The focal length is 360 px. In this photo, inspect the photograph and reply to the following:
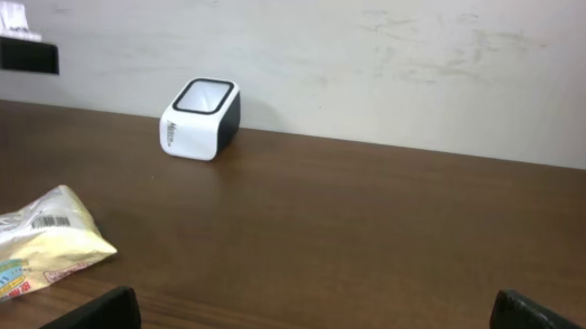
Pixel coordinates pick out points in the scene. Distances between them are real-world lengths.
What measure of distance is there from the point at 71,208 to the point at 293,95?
1.223 ft

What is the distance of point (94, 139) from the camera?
23.56 inches

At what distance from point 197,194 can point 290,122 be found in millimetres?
238

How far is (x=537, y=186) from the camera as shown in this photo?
0.51 meters

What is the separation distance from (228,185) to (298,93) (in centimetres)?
21.6

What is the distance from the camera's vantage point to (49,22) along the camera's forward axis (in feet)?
2.15

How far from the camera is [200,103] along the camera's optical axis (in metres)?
0.55

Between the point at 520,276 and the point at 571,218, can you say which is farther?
the point at 571,218

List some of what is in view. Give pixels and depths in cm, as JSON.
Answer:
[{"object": "scanner", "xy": [201, 119], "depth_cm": 52.5}, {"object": "packet", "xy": [26, 246], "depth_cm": 31.2}]

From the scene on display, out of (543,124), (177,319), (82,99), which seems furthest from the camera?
(82,99)

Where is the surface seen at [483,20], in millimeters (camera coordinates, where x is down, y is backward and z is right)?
(-204, -502, 270)

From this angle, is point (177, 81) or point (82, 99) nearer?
point (177, 81)

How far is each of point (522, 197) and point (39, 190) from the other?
62.9cm

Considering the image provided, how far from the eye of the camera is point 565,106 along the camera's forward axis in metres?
0.53

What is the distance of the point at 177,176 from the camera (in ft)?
1.65

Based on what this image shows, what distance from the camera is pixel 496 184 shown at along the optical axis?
0.51 m

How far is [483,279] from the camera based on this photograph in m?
0.34

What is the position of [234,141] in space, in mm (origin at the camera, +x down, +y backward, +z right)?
(-38, -609, -95)
